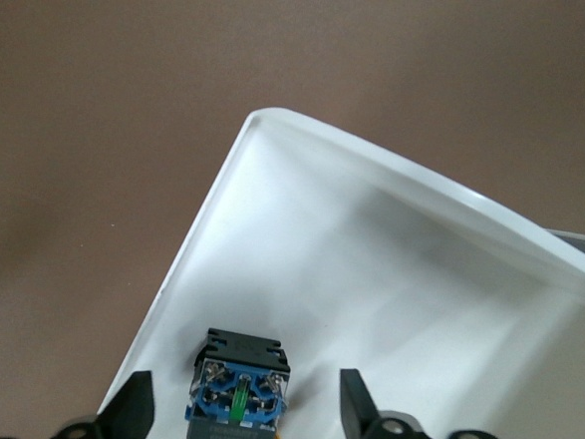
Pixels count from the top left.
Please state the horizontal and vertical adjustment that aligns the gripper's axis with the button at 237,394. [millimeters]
Left: 3 mm / down: 1 mm.
